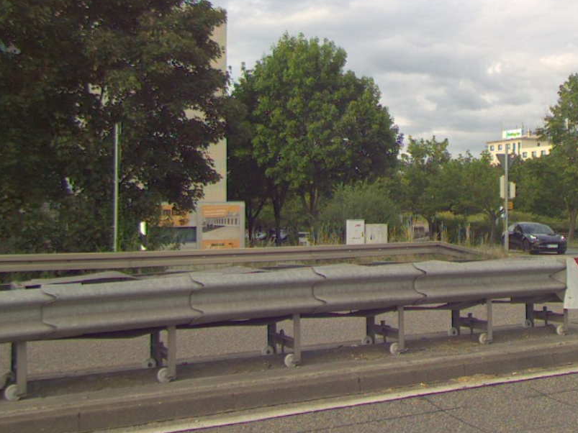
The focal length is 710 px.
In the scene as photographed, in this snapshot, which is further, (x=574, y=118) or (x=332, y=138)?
(x=574, y=118)

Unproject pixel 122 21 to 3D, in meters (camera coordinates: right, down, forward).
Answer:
(-4.12, -4.73, 18.25)

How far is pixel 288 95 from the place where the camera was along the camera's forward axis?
41674mm

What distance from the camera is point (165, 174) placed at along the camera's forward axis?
19395 millimetres

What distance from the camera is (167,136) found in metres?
18.6

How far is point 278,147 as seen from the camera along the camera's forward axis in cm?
4209

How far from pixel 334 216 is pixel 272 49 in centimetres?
1289

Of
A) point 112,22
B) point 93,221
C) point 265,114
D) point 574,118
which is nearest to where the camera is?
point 93,221

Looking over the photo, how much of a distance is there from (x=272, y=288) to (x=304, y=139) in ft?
130

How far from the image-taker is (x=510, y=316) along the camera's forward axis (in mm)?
9071

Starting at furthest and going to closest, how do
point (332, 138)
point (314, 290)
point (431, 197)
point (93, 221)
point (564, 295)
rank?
point (431, 197), point (332, 138), point (93, 221), point (564, 295), point (314, 290)

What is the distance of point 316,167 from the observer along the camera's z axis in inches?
1757

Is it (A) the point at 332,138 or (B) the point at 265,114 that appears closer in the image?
(A) the point at 332,138

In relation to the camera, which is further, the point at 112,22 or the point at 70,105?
the point at 112,22

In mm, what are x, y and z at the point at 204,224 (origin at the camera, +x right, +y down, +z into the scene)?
(-4327, 374, 38157)

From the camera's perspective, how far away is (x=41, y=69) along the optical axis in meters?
15.9

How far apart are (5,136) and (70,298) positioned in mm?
12671

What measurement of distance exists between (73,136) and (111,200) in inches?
192

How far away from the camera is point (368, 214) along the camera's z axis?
35.2 metres

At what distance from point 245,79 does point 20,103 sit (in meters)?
25.2

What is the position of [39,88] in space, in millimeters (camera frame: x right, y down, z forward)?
(-5638, -2835, 16871)

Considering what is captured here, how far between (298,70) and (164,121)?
24490 mm

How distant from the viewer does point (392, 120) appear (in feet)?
147
